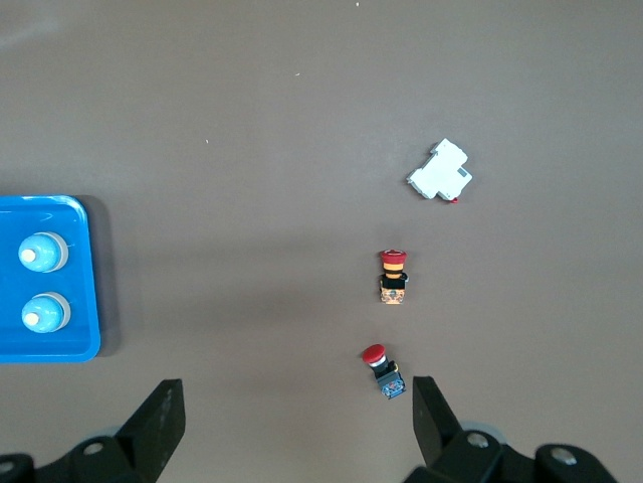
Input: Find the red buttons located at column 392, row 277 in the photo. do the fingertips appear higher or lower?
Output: In the photo, the fingertips appear lower than the red buttons located at column 392, row 277.
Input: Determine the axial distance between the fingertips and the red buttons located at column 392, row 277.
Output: Still 0.409 m.
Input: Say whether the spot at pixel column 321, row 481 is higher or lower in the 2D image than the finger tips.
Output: In the 2D image, the spot at pixel column 321, row 481 appears lower than the finger tips.
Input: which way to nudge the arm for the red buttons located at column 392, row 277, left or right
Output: It's right for the red buttons located at column 392, row 277.
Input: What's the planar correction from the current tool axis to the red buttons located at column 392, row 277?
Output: Move the gripper 0.116 m to the right and 0.038 m down.
